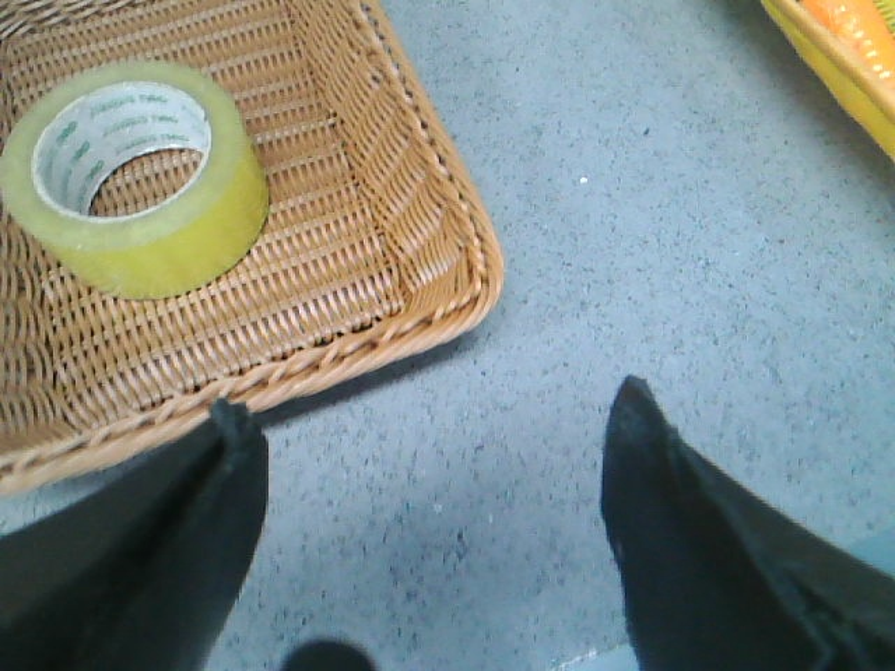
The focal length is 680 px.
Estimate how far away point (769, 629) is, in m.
0.07
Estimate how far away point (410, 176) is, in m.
0.34
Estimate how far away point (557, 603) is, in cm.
29.2
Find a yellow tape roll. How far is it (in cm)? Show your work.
Position in the image: (119, 112)
Endpoints: (84, 73), (180, 292)
Apparent size = √((180 − 84)² + (292 − 73)²) = 239 px
Actual size ≈ 11.8 cm
Depth = focal length × actual size ÷ apparent size = 680 × 11.8 ÷ 239 = 33.6 cm
